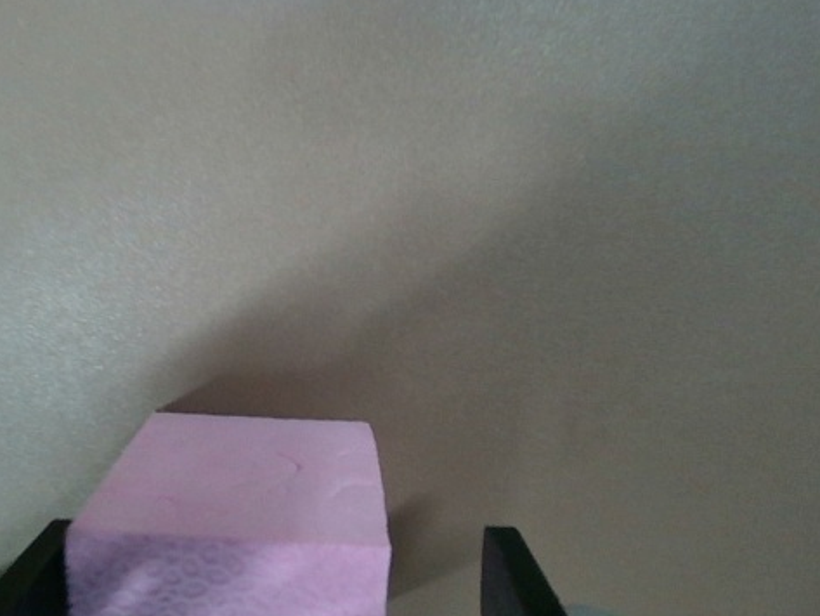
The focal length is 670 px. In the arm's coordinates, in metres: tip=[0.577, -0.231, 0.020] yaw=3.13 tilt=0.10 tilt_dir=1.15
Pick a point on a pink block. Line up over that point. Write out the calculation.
Pink block: at (227, 554)
Going straight down, the gripper lands at: (285, 560)
Error right in the image ≈ -0.006 m
Error up in the image ≈ 0.024 m
Image right, in the arm's axes = (cos(yaw), sin(yaw)) = (cos(3.13), sin(3.13)) = (-1.000, 0.012)
Image up, in the arm's axes = (-sin(yaw), cos(yaw)) = (-0.012, -1.000)
Move = error right × image right + error up × image up = -0.006 × (-1.000, 0.012) + 0.024 × (-0.012, -1.000) = (0.006, -0.024) m
Target = tip + move = (0.577, -0.231) + (0.006, -0.024) = (0.583, -0.255) m
Distance to move = √(0.006² + (-0.024)²) = 0.025 m
Lined up already (within 0.02 m)? 0.025 ≥ 0.02, so no
